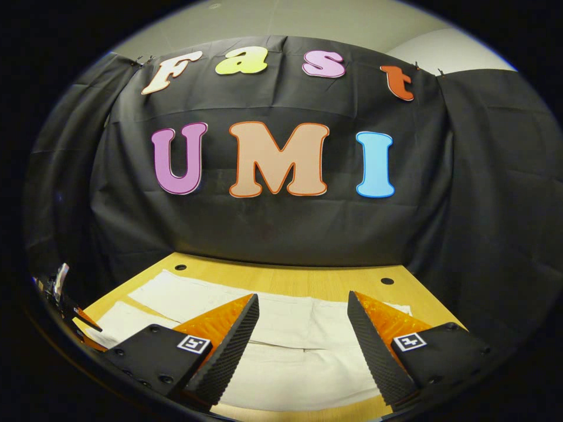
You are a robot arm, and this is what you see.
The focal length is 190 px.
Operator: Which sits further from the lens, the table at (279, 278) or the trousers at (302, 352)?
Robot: table
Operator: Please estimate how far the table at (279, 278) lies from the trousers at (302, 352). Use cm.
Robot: 33.0
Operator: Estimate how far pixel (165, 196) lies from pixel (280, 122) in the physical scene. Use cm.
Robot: 52.0
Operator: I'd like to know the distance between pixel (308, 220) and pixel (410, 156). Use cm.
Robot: 48.8
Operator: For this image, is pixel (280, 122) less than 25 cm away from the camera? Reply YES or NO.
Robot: NO
